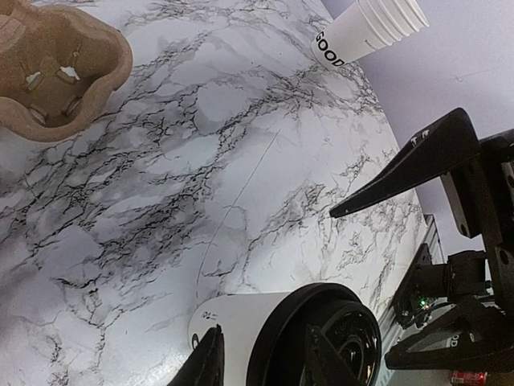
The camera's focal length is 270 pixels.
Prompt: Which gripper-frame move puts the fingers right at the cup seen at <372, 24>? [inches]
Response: 5.9 right; 7.1 up; 12.1 forward

